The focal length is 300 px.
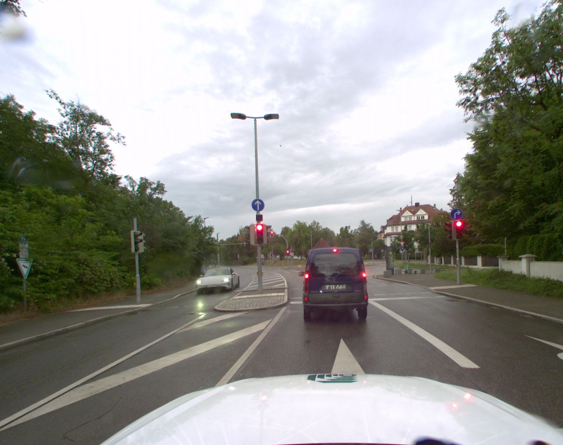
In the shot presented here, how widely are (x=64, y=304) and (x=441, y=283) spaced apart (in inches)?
686

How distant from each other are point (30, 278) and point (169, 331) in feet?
27.6

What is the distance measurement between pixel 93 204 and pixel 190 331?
747 inches

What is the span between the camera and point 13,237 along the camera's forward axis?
11.0 meters

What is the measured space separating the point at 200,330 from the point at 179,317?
265 centimetres

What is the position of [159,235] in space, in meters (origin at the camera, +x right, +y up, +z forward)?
(-7.86, -0.98, 21.70)

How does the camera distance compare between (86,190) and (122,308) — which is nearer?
(122,308)

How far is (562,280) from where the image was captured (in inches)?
356

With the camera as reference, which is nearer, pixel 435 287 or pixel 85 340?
pixel 85 340

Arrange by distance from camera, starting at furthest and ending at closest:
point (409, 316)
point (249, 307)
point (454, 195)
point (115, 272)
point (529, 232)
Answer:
point (454, 195) > point (115, 272) > point (529, 232) > point (249, 307) > point (409, 316)

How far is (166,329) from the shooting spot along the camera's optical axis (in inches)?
307

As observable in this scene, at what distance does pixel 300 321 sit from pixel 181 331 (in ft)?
9.27

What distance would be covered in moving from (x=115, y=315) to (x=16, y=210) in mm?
4841

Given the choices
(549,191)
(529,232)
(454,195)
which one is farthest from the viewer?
(454,195)

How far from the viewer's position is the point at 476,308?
774cm

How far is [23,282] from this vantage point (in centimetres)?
1281

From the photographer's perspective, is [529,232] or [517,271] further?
[529,232]

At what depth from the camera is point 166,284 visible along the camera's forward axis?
23.9 metres

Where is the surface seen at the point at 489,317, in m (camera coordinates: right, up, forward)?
(5.07, -2.25, 6.48)

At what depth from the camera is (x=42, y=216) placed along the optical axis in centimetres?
1518

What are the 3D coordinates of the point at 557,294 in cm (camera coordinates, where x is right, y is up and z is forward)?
(874, -219, 817)

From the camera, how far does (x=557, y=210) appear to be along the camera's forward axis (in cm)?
730

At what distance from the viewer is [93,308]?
45.4 feet
